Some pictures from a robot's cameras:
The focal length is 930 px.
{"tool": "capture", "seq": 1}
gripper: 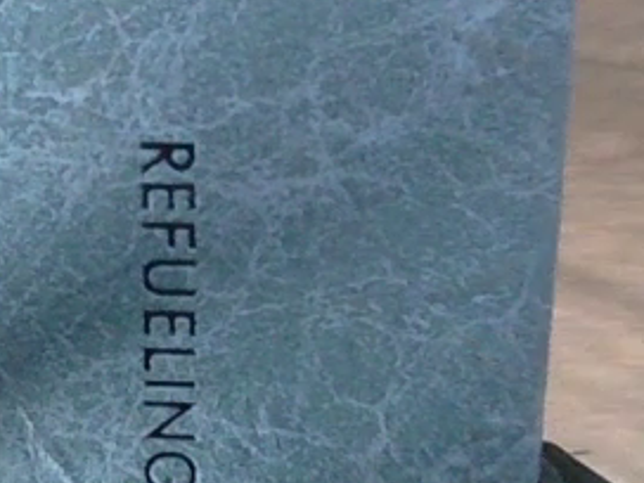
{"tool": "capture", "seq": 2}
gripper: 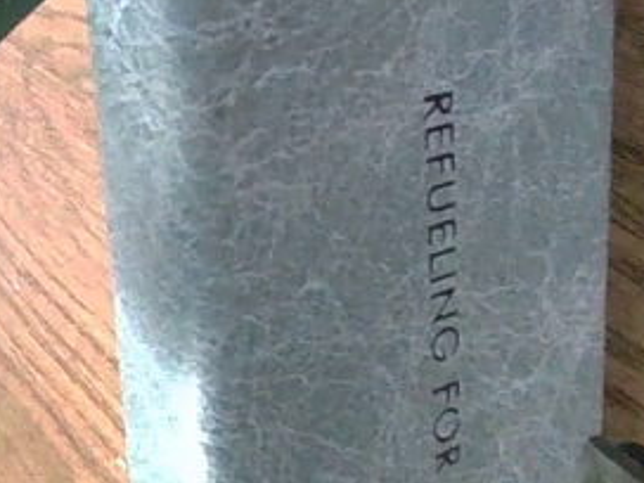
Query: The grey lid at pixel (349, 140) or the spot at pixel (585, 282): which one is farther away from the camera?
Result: spot at pixel (585, 282)
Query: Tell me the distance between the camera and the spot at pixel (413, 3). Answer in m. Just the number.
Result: 0.097
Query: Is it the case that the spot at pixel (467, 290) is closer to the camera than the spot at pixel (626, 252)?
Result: yes
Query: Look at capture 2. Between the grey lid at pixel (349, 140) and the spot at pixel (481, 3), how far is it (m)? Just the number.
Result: 0.023
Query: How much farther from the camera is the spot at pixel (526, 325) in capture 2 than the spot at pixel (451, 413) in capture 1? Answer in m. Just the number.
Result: 0.041
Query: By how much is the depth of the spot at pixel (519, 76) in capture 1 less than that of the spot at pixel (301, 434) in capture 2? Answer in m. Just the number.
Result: 0.025
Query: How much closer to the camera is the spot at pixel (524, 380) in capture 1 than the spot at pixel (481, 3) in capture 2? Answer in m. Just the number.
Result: 0.024
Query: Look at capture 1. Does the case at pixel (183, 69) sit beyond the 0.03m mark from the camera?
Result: yes
